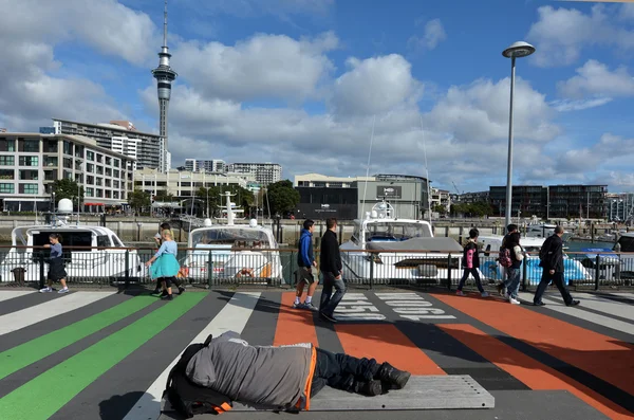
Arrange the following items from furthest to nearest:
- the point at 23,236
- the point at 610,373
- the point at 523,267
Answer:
1. the point at 23,236
2. the point at 523,267
3. the point at 610,373

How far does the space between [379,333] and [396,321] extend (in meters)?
1.03

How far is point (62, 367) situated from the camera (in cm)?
536

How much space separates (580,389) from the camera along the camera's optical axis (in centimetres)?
469

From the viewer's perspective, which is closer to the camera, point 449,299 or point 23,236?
point 449,299

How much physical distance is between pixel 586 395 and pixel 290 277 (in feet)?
26.9

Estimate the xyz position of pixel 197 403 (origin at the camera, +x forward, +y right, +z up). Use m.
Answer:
(3.67, -1.05, -1.70)

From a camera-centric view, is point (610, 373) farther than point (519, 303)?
No

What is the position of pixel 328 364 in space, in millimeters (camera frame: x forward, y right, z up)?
(4070, 108, -1501)

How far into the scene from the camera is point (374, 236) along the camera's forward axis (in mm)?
18094

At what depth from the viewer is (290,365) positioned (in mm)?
3775

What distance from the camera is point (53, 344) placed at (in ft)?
20.8

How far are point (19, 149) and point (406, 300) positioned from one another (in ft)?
298

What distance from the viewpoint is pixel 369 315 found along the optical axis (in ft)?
27.8

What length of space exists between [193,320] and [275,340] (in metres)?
2.12

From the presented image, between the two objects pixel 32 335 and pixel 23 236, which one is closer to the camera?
pixel 32 335

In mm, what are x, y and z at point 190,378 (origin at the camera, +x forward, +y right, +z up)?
(3623, -1093, -1455)

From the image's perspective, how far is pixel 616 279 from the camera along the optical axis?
39.7 feet

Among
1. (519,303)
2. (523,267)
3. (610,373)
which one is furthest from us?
(523,267)

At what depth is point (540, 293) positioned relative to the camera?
30.6 ft

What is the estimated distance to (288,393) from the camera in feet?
12.2

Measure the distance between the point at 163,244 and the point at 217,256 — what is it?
267 cm

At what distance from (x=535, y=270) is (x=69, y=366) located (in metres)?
11.6
